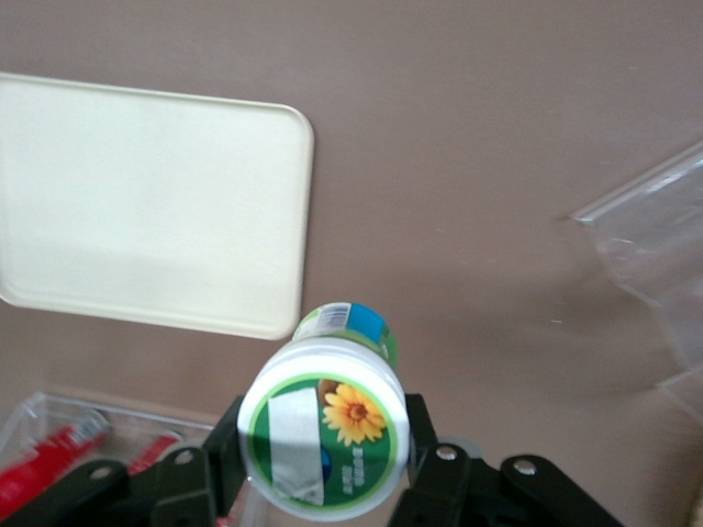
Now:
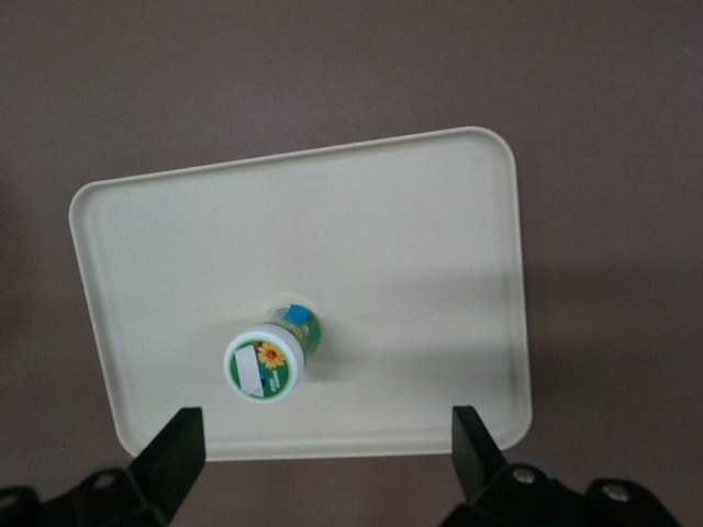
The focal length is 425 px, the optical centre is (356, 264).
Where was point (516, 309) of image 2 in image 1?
[299, 243]
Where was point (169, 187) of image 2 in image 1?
[60, 92]
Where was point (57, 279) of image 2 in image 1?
out of view
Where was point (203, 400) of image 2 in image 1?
[63, 264]
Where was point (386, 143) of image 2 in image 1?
[228, 102]
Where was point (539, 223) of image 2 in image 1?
[325, 186]
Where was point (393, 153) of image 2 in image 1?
[233, 110]
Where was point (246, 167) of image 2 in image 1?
[123, 93]
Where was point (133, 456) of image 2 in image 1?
out of view
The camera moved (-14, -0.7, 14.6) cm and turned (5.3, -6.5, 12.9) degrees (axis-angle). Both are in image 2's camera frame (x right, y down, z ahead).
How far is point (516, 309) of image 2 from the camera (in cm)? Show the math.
In image 1: (299, 243)
Lens distortion: small
With the camera's turn undone = (299, 243) rotated by (-5.3, 6.5, -12.9) degrees = (348, 290)
Parallax in x = 348 - 516 = -168 px
Pixels from centre = 348 - 356 = -8 px
Depth = (focal length * move right - pixels from centre * move ahead) / parallax = (425 * (-14) - (-8) * 14.6) / (-168) = (-5950 - (-116.8)) / (-168) = -5833.2 / (-168) = 34.7 cm
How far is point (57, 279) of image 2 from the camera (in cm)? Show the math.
In image 1: out of view, so can't triangulate
Depth ≈ 39.8 cm
